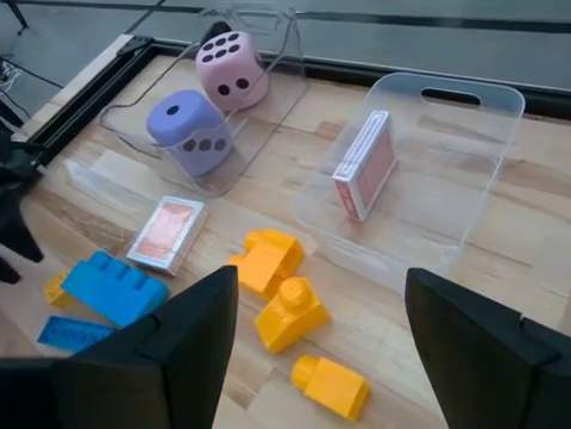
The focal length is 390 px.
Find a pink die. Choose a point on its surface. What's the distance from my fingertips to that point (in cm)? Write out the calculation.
Where the fingertips would meet: pixel (324, 281), depth ≈ 10.9 cm
Pink die: pixel (228, 64), depth ≈ 51.2 cm
Forward = object depth - fingertip depth = 51.2 - 10.9 = 40.3 cm
Right of the fingertips ≈ -8.8 cm
Down from the fingertips ≈ -21.8 cm
Straight-line distance = √(forward² + right² + down²) = √(40.3² + (-8.8)² + (-21.8)²) = 46.7 cm
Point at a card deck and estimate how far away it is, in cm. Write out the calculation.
Location: (364, 168)
Edges: (343, 206), (391, 121)
Apparent size = √((391 - 343)² + (206 - 121)²) = 98 px
Physical size ≈ 9.8 cm
Distance from the camera = focal length × physical size / apparent size = 390 × 9.8 / 98 = 39.0 cm
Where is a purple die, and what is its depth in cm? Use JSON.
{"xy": [188, 124], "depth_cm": 45.8}
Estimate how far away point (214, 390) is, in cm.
8.6
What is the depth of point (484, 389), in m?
0.071
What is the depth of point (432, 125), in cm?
44.6
